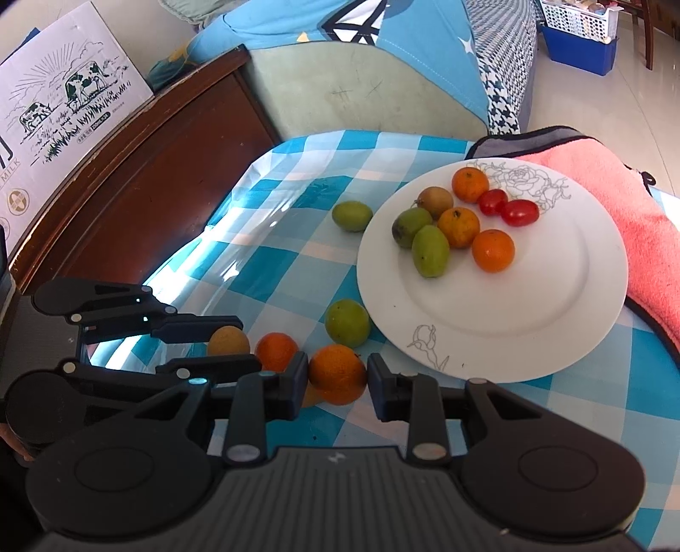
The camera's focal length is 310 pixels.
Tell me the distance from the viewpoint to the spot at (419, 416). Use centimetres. 7.1 centimetres
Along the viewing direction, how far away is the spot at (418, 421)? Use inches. 2.7 inches
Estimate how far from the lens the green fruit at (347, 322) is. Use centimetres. 19.6 centimetres
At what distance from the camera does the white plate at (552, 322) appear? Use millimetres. 157 millimetres
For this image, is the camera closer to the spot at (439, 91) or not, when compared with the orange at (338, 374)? Nope
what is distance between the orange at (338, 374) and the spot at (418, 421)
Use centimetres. 6.6 centimetres
